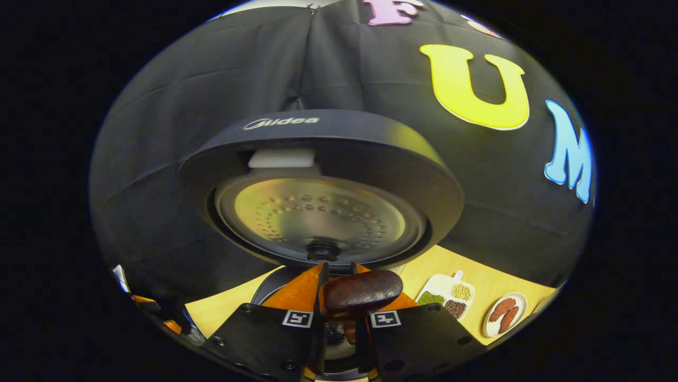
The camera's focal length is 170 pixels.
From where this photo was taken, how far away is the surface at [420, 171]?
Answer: Around 6.8 cm.
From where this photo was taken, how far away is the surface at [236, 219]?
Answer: Around 15.1 cm.
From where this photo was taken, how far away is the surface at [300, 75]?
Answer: Around 54.0 cm.
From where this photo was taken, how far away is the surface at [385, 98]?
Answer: Around 45.7 cm.
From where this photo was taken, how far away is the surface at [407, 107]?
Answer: Around 42.6 cm.
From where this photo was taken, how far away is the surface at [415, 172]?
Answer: Around 6.9 cm.
